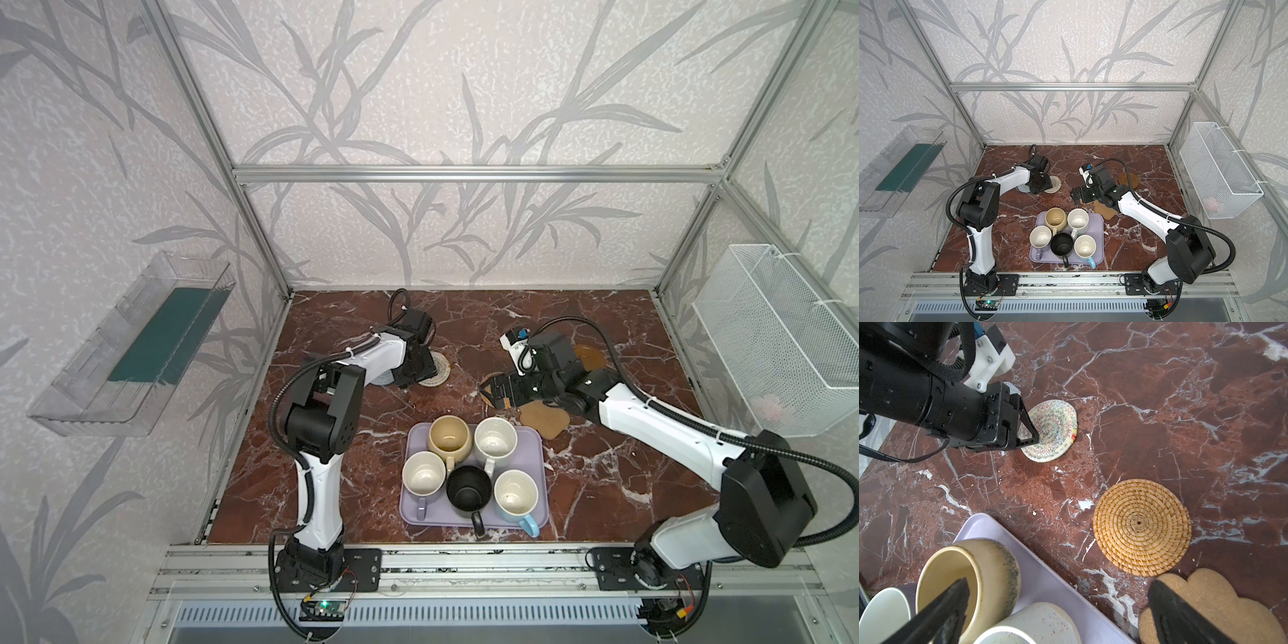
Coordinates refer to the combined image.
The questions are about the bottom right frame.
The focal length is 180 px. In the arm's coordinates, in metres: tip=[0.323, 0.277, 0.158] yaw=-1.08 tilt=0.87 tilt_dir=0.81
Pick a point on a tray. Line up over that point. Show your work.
Tray: at (1044, 570)
Going straight down, the gripper lands at: (1095, 567)
Offset right in the image ~ -0.067 m
Offset up in the image ~ -0.005 m
Image right, in the arm's axes = (cos(yaw), sin(yaw)) = (cos(-1.08), sin(-1.08)) = (0.471, -0.882)
Image up, in the arm's axes = (-sin(yaw), cos(yaw)) = (0.882, 0.471)
Move = offset right * image right + offset up * image up = -0.067 * (0.471, -0.882) + (-0.005) * (0.882, 0.471) = (-0.036, 0.057) m
Goal = tip + move = (0.323, 0.277) + (-0.036, 0.057) = (0.287, 0.334) m
Length of the move = sqrt((-0.036)**2 + 0.057**2) = 0.067 m
Lined up before the move (within 0.02 m)? 0.067 >= 0.02, so no
